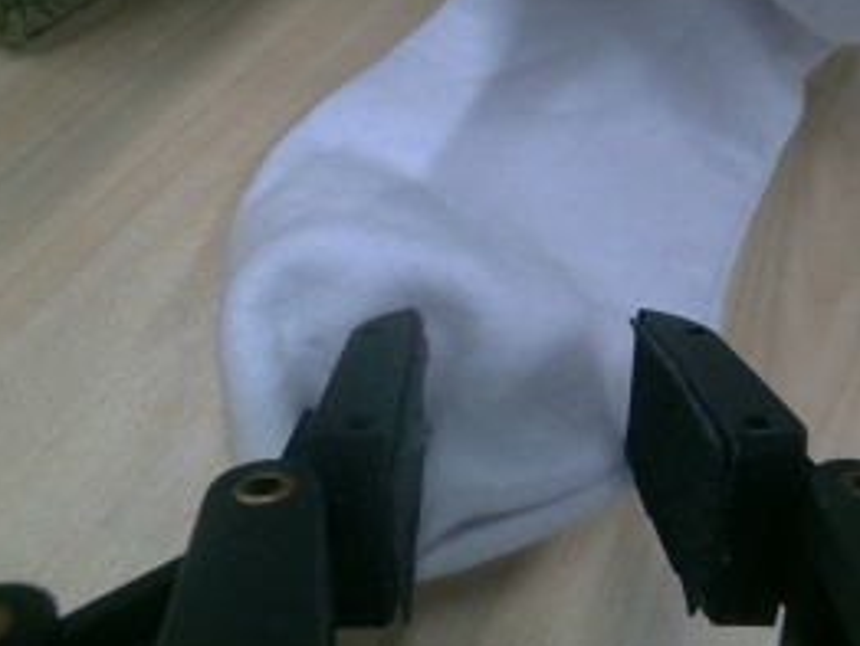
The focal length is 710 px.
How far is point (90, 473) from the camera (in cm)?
9.8
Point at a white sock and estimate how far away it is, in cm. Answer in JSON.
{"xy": [513, 188], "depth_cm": 12.9}
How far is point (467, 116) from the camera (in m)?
0.137
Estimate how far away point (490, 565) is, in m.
0.098
